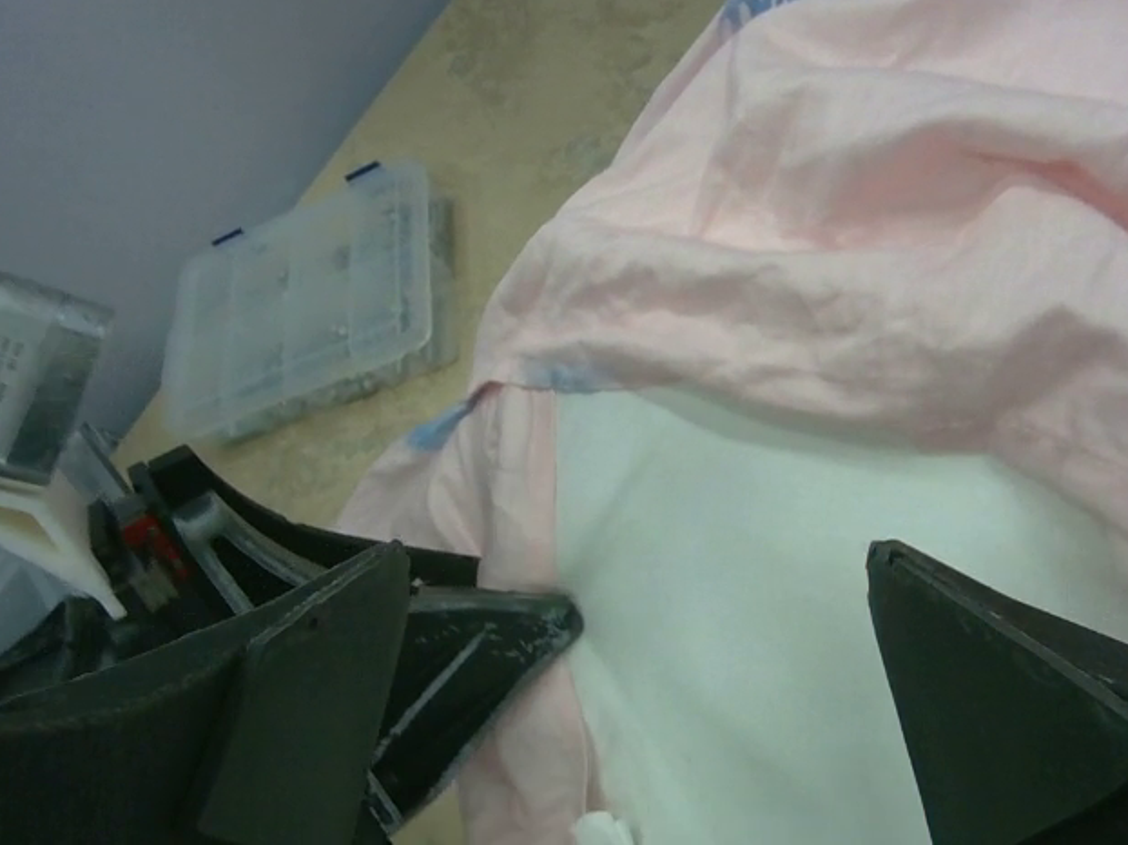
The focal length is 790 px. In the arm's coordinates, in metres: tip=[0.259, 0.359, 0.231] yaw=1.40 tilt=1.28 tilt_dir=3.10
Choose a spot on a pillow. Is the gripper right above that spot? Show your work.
Pillow: at (737, 593)
Spot straight below the gripper: (757, 629)
Error right in the image ≈ -0.005 m
Error up in the image ≈ 0.010 m
Image right, in the arm's axes = (cos(yaw), sin(yaw)) = (cos(1.40), sin(1.40)) = (0.170, 0.985)
Image up, in the arm's axes = (-sin(yaw), cos(yaw)) = (-0.985, 0.170)
Move = error right × image right + error up × image up = -0.005 × (0.170, 0.985) + 0.010 × (-0.985, 0.170) = (-0.011, -0.003) m
Goal = tip + move = (0.259, 0.359) + (-0.011, -0.003) = (0.248, 0.356) m
Distance to move = √((-0.011)² + (-0.003)²) = 0.011 m
Lined up (within 0.02 m)? 0.011 < 0.02, so yes
